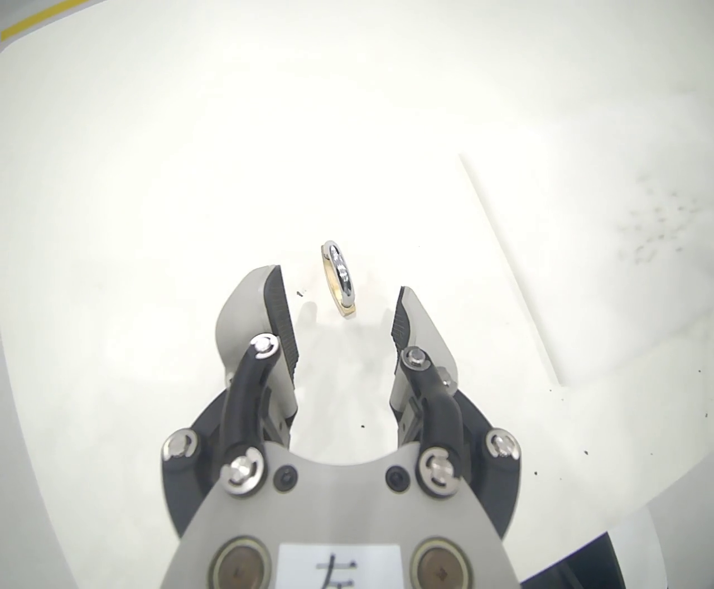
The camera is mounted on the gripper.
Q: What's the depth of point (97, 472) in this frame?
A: roughly 172 mm
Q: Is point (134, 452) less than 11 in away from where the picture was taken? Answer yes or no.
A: yes
